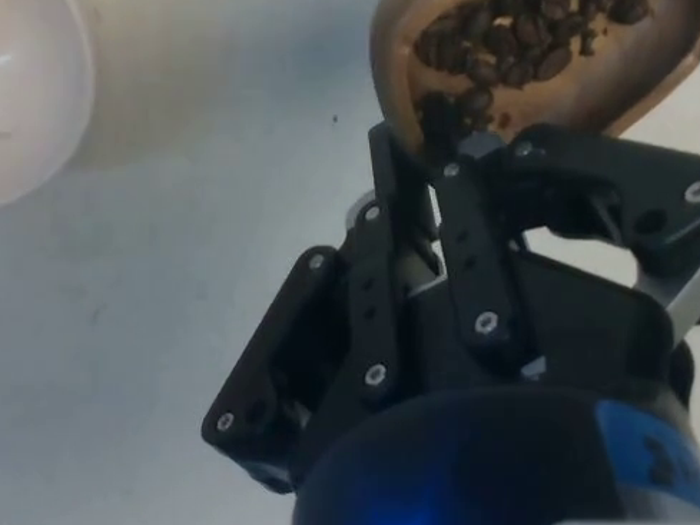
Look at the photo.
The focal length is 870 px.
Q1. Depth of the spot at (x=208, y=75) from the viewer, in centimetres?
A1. approximately 35.1 centimetres

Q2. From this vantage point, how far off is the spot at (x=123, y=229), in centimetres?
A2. approximately 38.7 centimetres

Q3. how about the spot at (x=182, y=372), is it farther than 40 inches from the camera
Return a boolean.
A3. false

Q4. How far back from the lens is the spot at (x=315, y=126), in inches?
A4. approximately 14.6 inches

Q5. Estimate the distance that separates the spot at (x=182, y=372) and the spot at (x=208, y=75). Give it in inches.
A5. approximately 6.4 inches

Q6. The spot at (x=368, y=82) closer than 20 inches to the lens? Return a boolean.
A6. true

